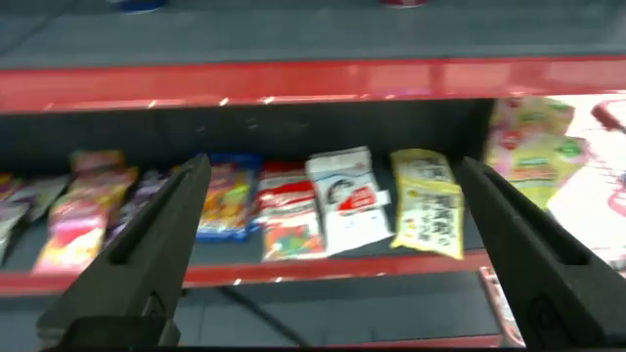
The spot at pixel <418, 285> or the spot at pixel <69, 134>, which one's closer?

the spot at pixel <69, 134>

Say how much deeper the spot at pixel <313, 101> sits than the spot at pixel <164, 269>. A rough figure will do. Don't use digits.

ten inches

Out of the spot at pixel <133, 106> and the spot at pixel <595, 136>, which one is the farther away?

the spot at pixel <595, 136>

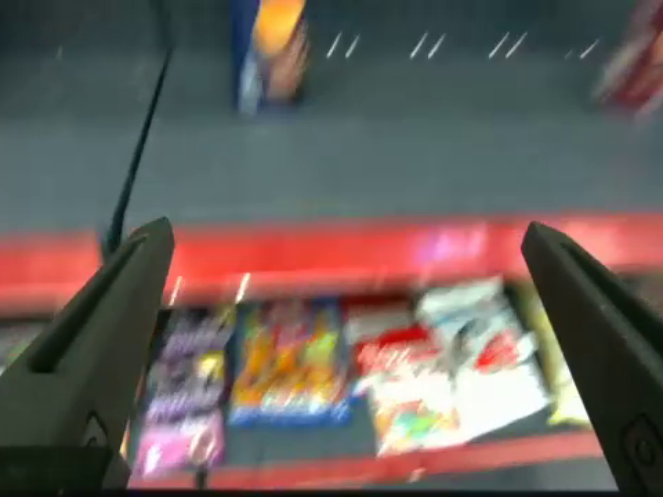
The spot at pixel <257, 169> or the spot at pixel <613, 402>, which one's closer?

the spot at pixel <613, 402>

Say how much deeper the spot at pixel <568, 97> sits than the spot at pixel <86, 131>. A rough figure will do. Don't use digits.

four inches

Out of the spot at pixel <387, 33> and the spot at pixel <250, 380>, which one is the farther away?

the spot at pixel <250, 380>

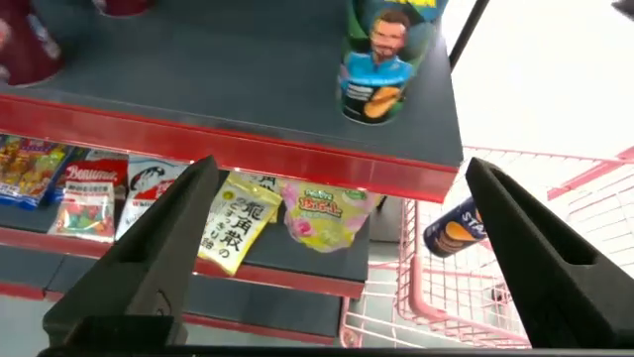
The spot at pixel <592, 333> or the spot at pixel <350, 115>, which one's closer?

the spot at pixel <592, 333>

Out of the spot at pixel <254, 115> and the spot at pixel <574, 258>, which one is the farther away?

the spot at pixel <254, 115>

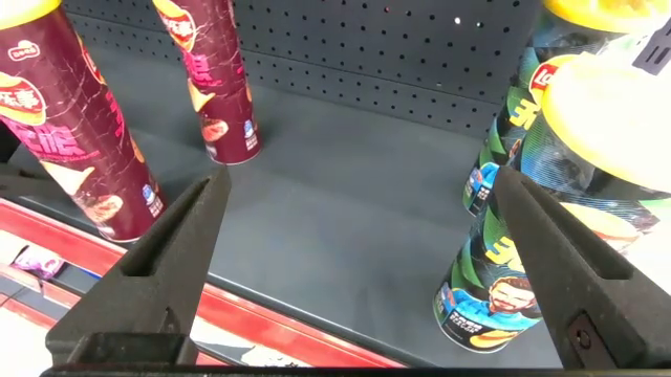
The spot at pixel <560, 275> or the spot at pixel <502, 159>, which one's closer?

the spot at pixel <560, 275>

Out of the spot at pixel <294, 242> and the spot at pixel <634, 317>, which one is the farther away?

the spot at pixel <294, 242>

